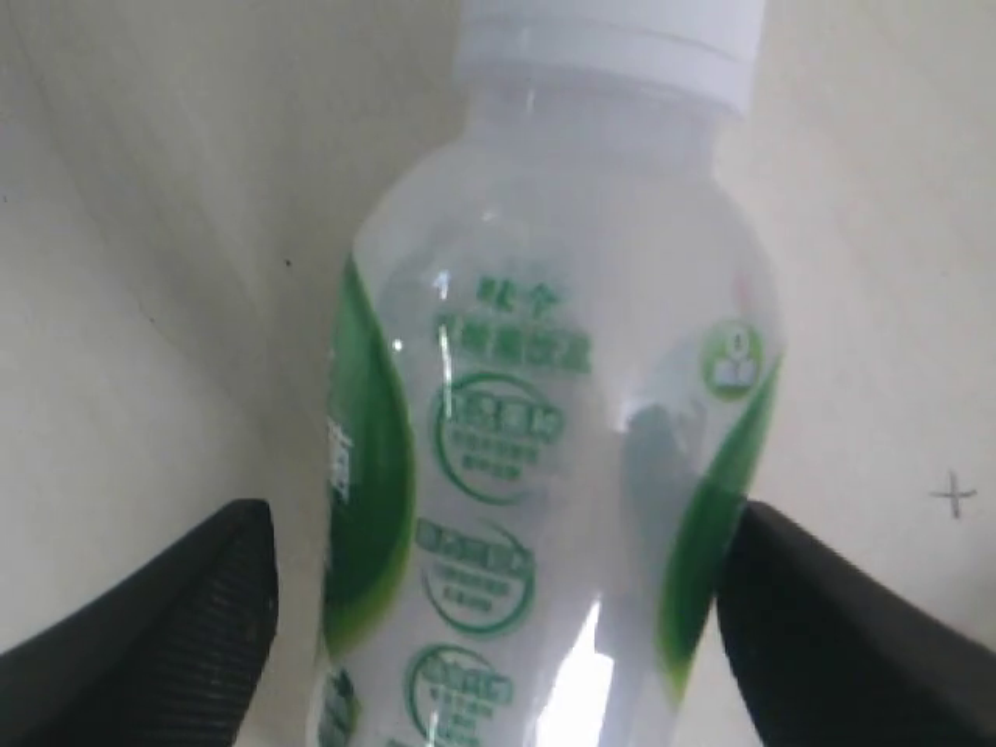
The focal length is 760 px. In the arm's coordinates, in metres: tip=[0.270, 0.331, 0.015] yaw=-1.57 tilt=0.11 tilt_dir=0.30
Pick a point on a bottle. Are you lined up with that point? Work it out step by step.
Bottle: pixel (469, 481)
Going straight down, the gripper lands at: (505, 558)
Gap right in the image: about -0.005 m
Gap up in the image: about 0.021 m
Image right, in the arm's axes = (cos(yaw), sin(yaw)) = (cos(-1.57), sin(-1.57)) = (0.001, -1.000)
Image up, in the arm's axes = (-sin(yaw), cos(yaw)) = (1.000, 0.001)
Move = gap right * image right + gap up * image up = -0.005 * (0.001, -1.000) + 0.021 * (1.000, 0.001) = (0.021, 0.005) m
Goal = tip + move = (0.270, 0.331) + (0.021, 0.005) = (0.291, 0.336) m
Length of the move = sqrt(0.021^2 + 0.005^2) = 0.022 m
Lined up (within 0.02 m)? 0.022 >= 0.02, so no
